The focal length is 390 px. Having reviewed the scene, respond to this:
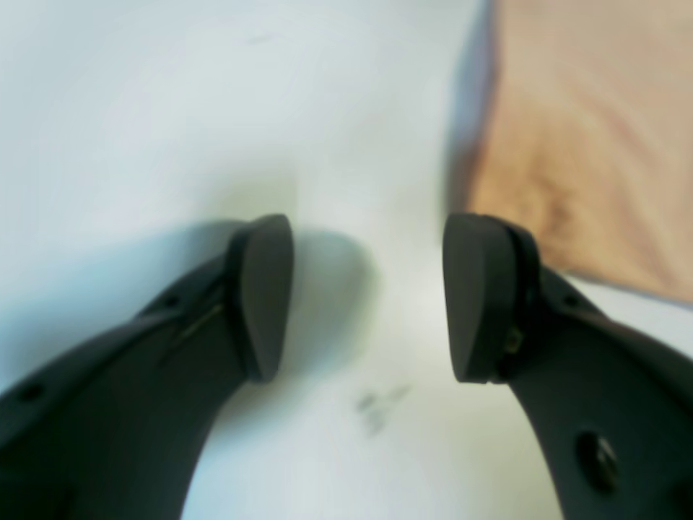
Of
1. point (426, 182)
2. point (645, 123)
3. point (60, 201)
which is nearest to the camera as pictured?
point (60, 201)

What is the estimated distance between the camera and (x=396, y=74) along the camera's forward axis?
0.140 m

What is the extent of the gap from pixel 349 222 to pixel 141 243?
59 mm

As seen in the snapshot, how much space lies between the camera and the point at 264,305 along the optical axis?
92 millimetres

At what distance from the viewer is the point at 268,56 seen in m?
0.125

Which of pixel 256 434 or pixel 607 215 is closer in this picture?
pixel 256 434

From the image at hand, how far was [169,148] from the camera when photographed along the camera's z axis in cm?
11.3

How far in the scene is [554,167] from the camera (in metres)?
0.159

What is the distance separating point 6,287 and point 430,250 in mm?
116

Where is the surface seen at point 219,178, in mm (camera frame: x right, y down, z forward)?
(-36, -23, 117)

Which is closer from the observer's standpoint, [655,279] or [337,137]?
[337,137]

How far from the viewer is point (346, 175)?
0.128 meters

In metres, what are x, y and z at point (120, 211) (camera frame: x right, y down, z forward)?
(-0.059, -0.013, 0.108)

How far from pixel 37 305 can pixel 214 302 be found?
50 mm

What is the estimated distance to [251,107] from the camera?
0.122 m

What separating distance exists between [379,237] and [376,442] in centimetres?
6.4

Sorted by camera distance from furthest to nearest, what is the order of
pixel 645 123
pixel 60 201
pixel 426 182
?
pixel 645 123 > pixel 426 182 > pixel 60 201

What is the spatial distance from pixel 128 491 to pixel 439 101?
0.142 metres

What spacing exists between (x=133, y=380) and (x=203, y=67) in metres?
0.093

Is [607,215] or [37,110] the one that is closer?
[37,110]

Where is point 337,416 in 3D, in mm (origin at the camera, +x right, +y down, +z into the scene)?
(-2, 47, 118)

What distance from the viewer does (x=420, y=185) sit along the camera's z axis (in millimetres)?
137

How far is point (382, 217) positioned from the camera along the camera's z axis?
0.429ft
